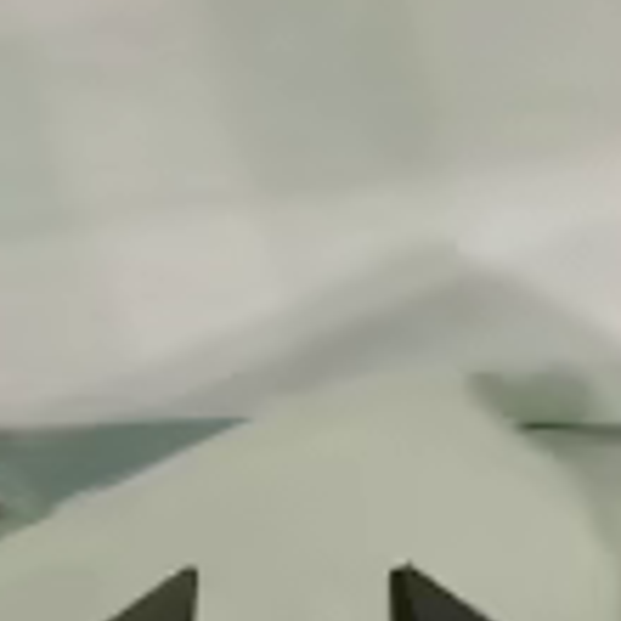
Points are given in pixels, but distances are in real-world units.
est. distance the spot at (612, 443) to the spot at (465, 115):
6.2 cm.
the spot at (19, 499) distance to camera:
29.6 cm.
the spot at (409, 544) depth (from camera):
24.8 cm.
